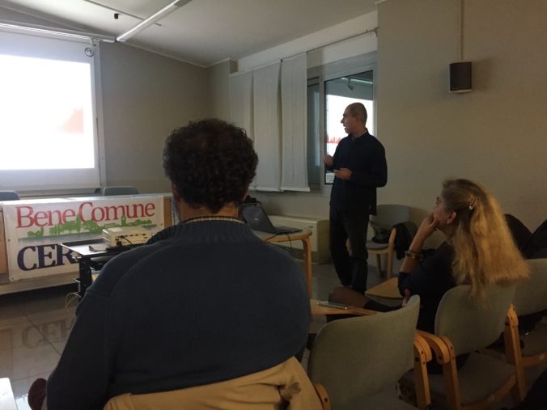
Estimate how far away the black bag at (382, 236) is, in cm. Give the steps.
Edges: (372, 236), (389, 236)
Actual size ≈ 16.4 cm
Size in pixels = 389 - 372 = 17 px
Focal length ≈ 440 px
Depth = focal length · actual size / size in pixels = 440 · 16.4 / 17 = 424.5 cm
